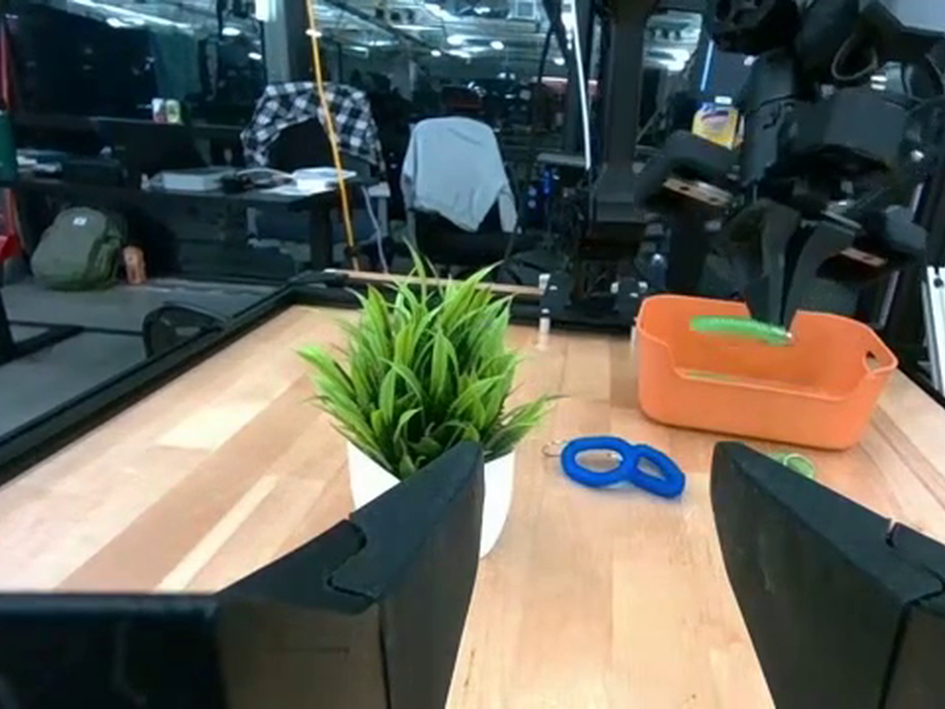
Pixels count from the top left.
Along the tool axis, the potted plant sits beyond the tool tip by 174 mm.
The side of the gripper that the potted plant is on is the left.
